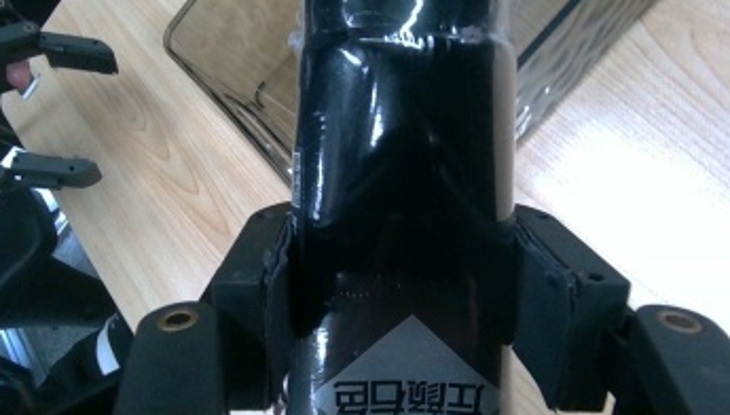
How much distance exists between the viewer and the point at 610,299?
70 mm

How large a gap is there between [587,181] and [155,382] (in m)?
0.206

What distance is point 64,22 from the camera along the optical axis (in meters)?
0.399

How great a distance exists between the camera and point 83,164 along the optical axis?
247 millimetres

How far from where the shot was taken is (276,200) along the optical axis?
0.916ft

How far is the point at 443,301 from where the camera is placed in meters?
0.079

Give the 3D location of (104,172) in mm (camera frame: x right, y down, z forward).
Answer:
(-197, -26, 345)

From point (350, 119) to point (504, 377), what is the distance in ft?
0.176

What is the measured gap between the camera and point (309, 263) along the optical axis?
0.083 metres

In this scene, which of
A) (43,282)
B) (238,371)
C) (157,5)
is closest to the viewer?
(238,371)

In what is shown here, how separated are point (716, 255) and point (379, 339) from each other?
18.1cm

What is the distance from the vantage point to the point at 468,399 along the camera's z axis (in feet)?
0.261

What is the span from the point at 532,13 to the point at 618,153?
8.5 cm

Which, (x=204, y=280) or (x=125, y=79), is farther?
(x=125, y=79)

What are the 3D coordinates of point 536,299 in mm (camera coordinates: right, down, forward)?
(30, 16, 79)

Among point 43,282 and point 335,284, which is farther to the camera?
point 43,282

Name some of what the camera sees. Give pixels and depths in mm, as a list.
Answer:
- glossy black packet (403, 170): 77 mm

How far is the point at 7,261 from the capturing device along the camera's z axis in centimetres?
40.6
